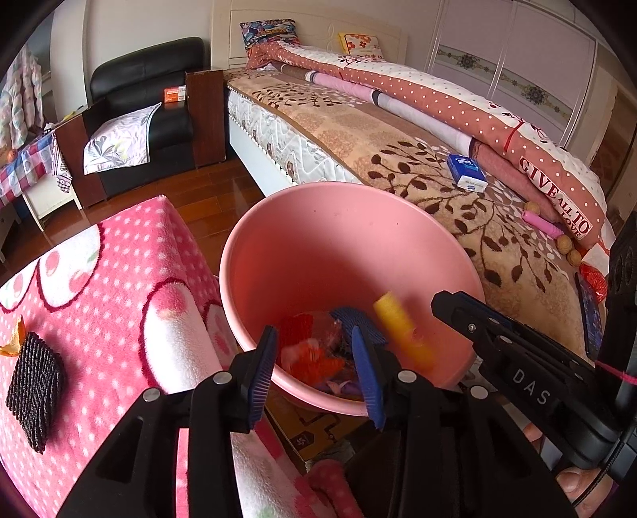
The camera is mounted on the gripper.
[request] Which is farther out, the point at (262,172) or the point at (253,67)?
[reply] point at (253,67)
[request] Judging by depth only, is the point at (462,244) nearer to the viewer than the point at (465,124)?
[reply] yes
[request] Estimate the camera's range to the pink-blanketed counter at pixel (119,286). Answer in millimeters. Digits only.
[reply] 169
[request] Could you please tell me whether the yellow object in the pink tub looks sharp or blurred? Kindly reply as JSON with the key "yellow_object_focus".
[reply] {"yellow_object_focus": "blurred"}
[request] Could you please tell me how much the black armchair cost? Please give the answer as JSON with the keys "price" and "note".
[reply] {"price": null, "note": "I'm sorry, but the price of the armchair can't be told from the photo."}
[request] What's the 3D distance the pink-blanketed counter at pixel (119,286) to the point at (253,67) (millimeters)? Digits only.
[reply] 1472
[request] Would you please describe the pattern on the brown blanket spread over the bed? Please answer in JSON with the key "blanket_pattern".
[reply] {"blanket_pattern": "dark brown leaves on branching stems"}
